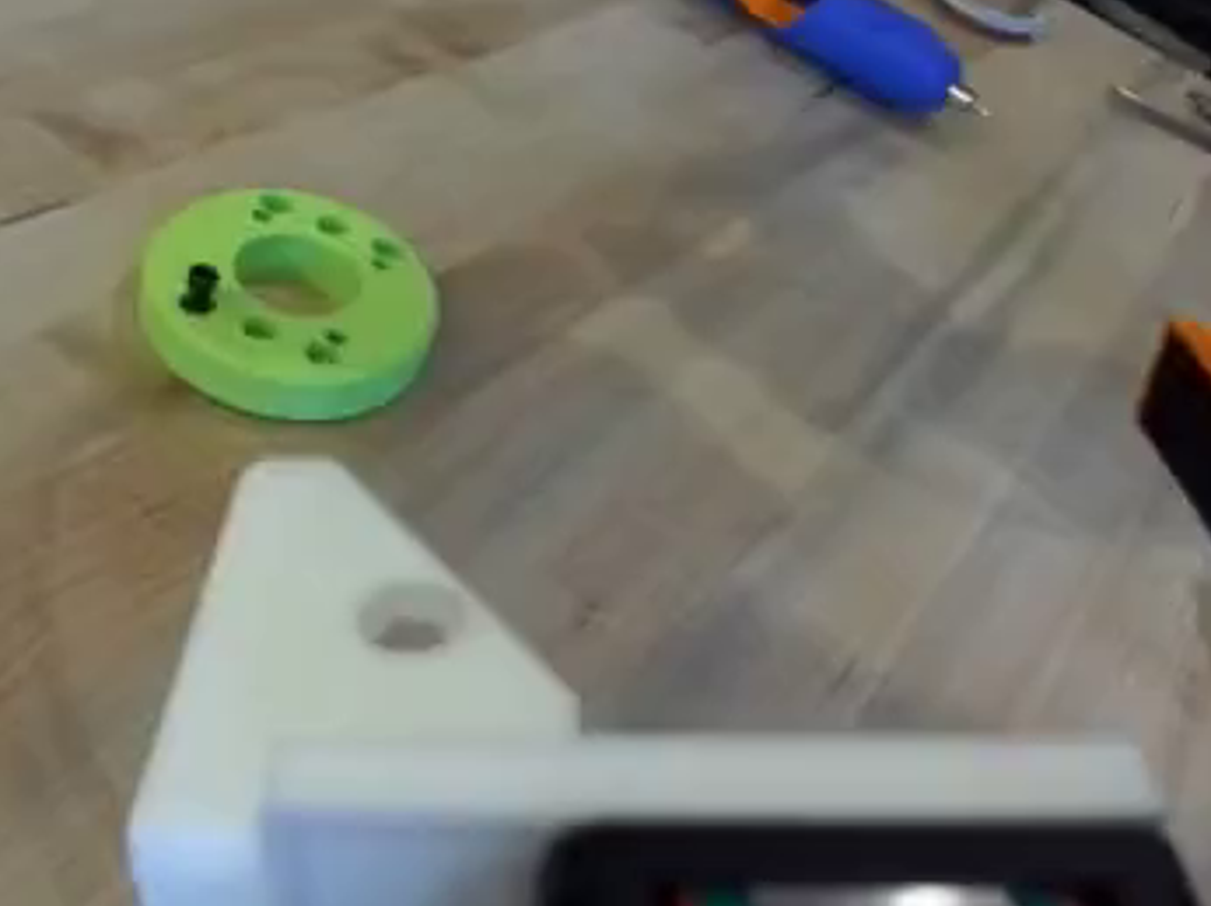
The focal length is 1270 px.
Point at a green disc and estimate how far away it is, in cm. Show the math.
Location: (288, 309)
Endpoints: (141, 304), (435, 304)
Apparent span = 435 - 141 = 294 px
Physical span ~ 8.6 cm
Distance = focal length * physical span / apparent span = 1270 * 8.6 / 294 = 37.1 cm
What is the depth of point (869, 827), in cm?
8.5
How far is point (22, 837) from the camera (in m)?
0.256
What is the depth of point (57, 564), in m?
0.306
